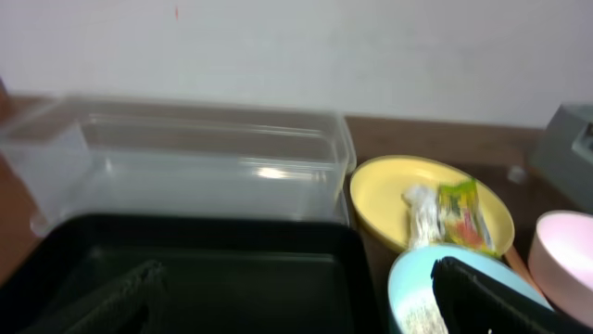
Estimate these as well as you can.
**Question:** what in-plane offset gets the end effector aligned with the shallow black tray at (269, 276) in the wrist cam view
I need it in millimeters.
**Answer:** left 27mm; down 141mm

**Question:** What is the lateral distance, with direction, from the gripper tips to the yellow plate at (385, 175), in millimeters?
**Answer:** right 121mm

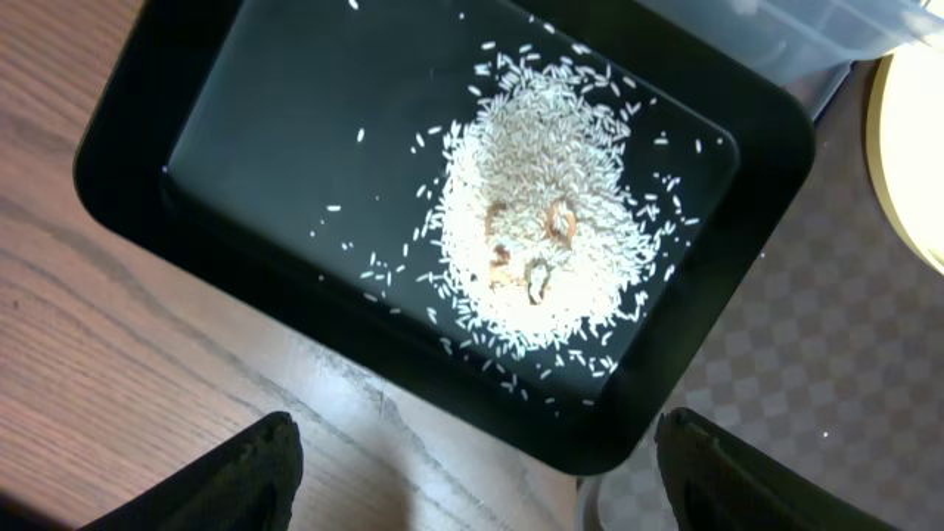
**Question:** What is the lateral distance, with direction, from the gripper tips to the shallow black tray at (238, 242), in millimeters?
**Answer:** left 120mm

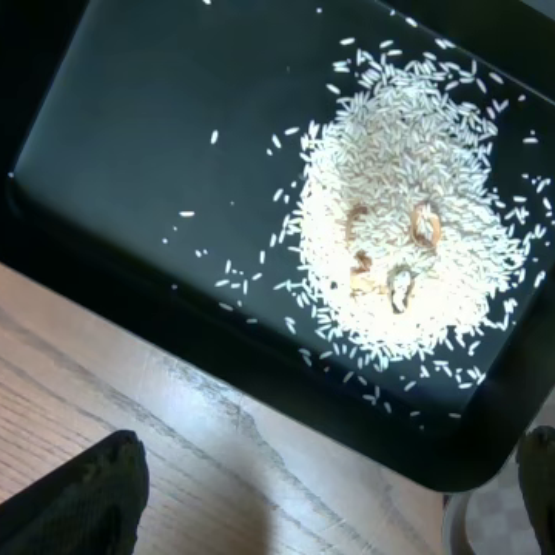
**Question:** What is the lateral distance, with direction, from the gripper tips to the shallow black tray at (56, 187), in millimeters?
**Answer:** left 131mm

